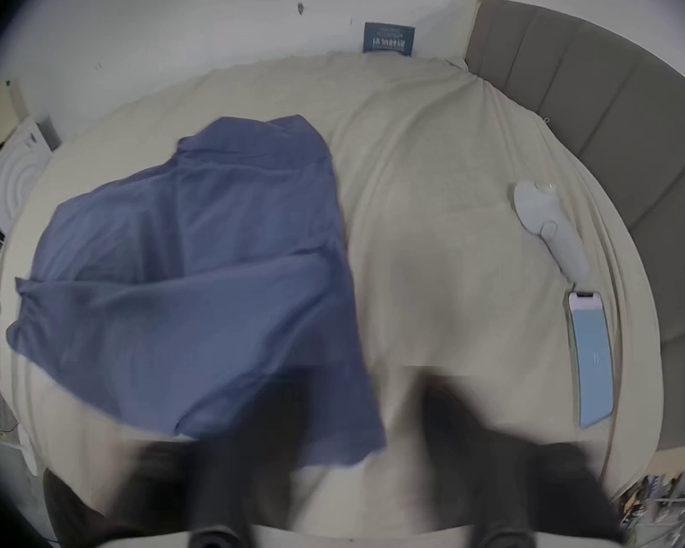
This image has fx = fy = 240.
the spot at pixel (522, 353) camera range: 15.8 centimetres.
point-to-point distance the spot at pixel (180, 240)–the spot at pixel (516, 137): 50.7 centimetres.
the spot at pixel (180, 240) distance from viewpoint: 23.7 centimetres.
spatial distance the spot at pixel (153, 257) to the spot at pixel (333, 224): 21.0 centimetres.
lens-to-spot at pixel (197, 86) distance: 47.2 centimetres.
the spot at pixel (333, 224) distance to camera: 21.0 centimetres.
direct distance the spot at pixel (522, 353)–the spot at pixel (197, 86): 89.1 centimetres.
